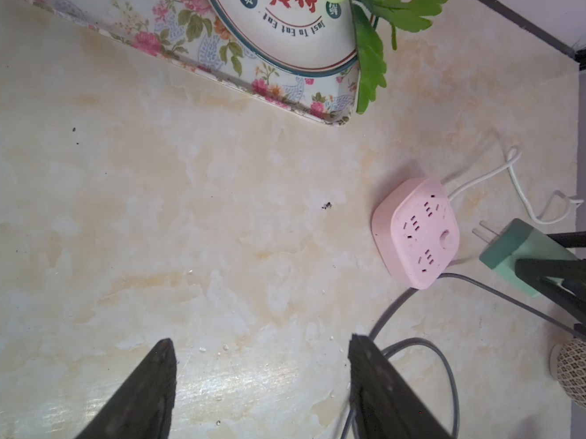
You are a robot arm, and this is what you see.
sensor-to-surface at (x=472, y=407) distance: 0.459 meters
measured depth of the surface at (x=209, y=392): 0.255 meters
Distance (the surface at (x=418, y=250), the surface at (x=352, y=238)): 0.072 meters
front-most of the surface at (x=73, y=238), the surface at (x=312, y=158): the surface at (x=73, y=238)
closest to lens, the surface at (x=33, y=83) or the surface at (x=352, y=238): the surface at (x=33, y=83)
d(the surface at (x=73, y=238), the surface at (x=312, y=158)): 0.212 meters
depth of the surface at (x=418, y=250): 0.338 meters
